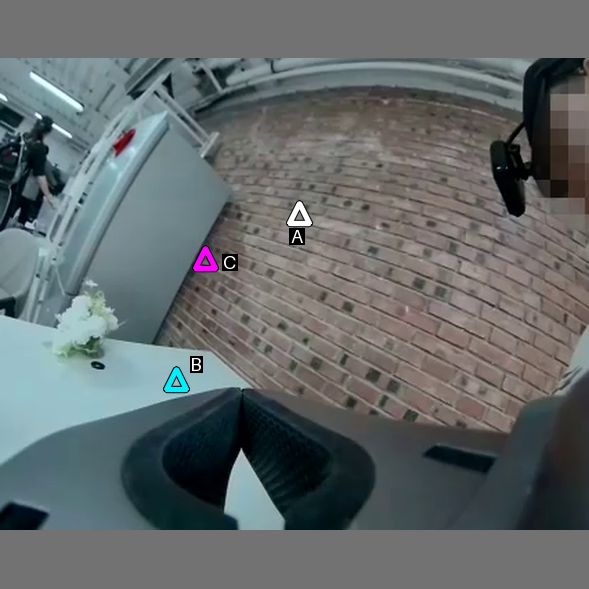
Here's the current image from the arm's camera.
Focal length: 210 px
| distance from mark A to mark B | 856 mm |
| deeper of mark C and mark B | mark C |
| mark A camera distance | 968 mm |
